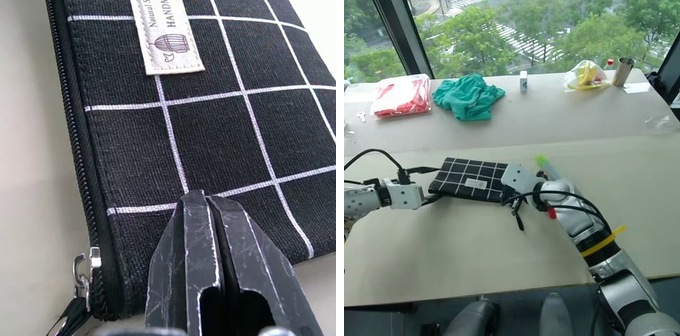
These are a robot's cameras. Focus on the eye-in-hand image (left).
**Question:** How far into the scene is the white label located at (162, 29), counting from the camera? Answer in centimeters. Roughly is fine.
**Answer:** 13 cm

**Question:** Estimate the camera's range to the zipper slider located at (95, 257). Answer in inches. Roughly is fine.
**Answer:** 4 in

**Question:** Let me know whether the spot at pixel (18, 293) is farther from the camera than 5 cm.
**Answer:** yes

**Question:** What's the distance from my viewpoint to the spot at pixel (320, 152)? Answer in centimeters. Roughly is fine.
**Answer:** 13 cm

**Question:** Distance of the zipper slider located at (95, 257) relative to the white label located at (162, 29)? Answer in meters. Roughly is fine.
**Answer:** 0.09 m

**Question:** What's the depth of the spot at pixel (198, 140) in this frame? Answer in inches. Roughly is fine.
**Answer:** 5 in

